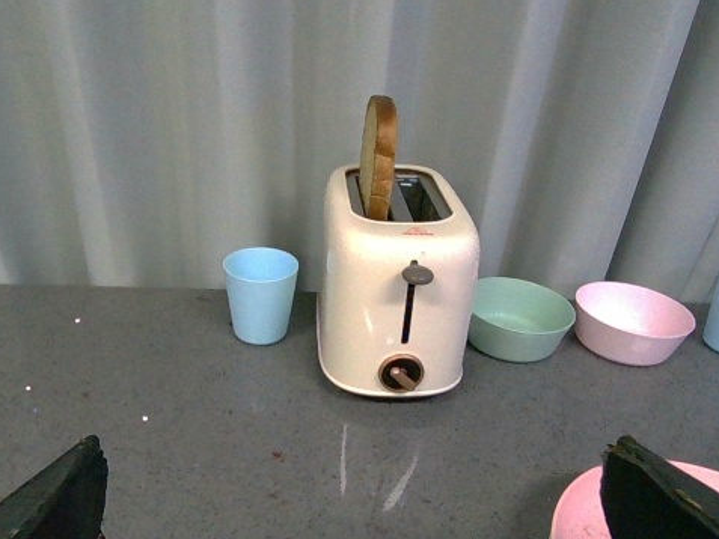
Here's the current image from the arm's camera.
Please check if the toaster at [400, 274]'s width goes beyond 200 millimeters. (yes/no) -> no
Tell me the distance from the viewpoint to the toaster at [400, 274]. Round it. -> Looks like 48 centimeters.
